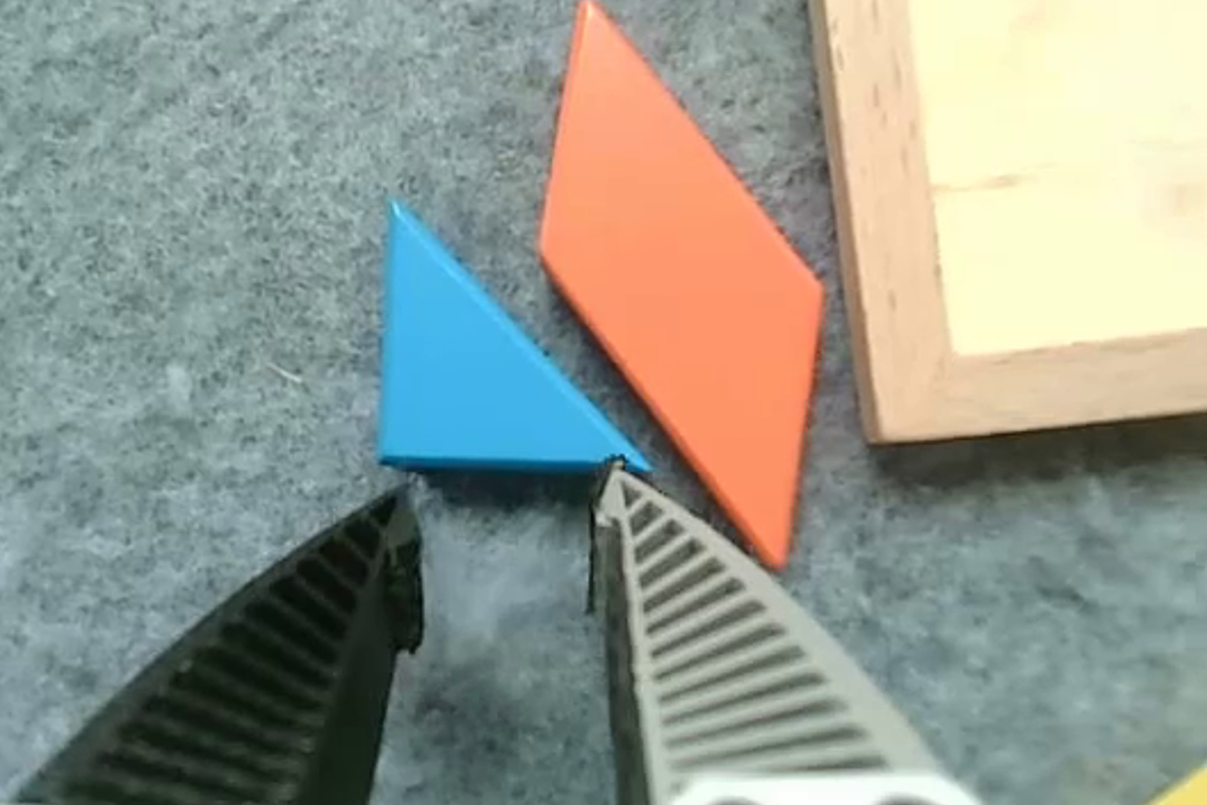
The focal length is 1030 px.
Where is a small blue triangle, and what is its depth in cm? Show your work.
Pixel: (468, 372)
Endpoints: (386, 463), (522, 334)
Size in pixels = √((522 - 386)² + (463 - 334)²) = 187 px
True size ≈ 2.3 cm
Depth = focal length · true size / size in pixels = 1030 · 2.3 / 187 = 12.7 cm
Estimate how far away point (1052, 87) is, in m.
0.125
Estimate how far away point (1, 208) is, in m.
0.149
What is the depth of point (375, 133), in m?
0.141
